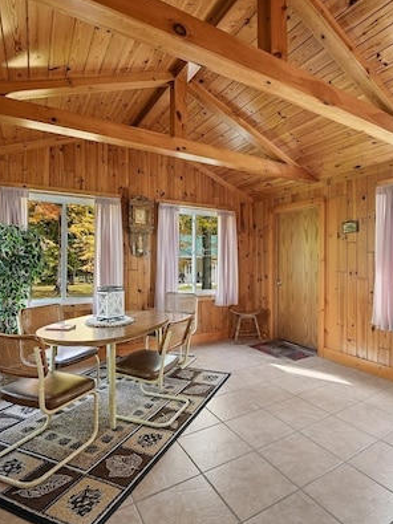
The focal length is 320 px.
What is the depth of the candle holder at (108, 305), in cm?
284.0
